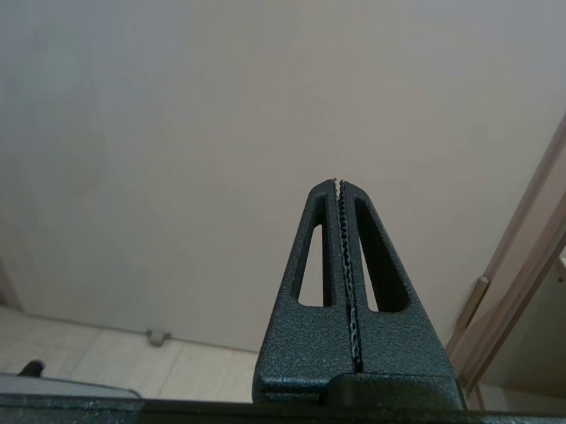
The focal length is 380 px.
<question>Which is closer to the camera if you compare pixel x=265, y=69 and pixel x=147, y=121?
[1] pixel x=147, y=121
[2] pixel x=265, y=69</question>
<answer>2</answer>
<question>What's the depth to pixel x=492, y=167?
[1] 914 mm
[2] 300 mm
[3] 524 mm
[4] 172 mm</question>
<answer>3</answer>
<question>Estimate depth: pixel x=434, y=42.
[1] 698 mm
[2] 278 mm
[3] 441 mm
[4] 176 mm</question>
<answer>3</answer>
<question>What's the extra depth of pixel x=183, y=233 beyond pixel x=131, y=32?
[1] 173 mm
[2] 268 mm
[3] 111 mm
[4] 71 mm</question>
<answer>1</answer>
